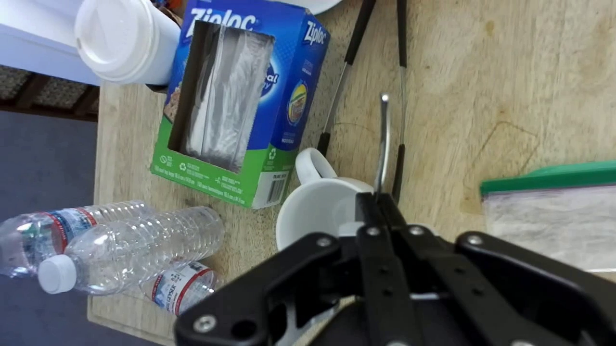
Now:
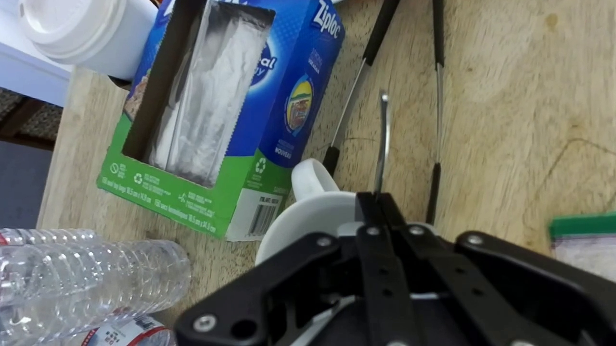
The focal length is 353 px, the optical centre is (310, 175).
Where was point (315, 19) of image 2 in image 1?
[306, 38]
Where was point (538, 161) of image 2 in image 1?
[475, 139]
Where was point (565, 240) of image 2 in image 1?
[490, 196]
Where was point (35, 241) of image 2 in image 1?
[109, 214]
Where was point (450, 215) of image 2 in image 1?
[412, 180]
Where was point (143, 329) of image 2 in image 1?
[196, 271]
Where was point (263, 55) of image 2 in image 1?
[268, 73]
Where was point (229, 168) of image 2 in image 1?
[251, 158]
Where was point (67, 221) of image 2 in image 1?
[119, 194]
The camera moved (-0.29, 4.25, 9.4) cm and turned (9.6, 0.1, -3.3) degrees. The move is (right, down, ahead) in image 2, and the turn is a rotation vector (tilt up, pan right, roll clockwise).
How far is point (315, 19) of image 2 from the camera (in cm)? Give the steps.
Same point in image 1: (306, 38)
Lens distortion: small
Without the rotation = (306, 38) rotated by (-9.6, -0.1, 3.3) degrees = (311, 102)
Parallax in y = 102 - 19 = 83 px
Pixels from centre = 102 - 175 = -73 px
Depth = (focal length · move down - pixels from centre · move ahead) / parallax = (353 · 4.25 - (-73) · 9.4) / 83 = (1500.25 - (-686.2)) / 83 = 2186.45 / 83 = 26.3 cm
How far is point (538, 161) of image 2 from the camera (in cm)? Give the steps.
Same point in image 1: (475, 139)
Lens distortion: small
Without the rotation = (475, 139) rotated by (-9.6, -0.1, 3.3) degrees = (474, 208)
Parallax in x = 474 - 538 = -64 px
Pixels from centre = 474 - 310 = 164 px
Depth = (focal length · move right - pixels from centre · move ahead) / parallax = (353 · (-0.29) - 164 · 9.4) / (-64) = (-102.37 - 1541.6) / (-64) = -1643.97 / (-64) = 25.7 cm
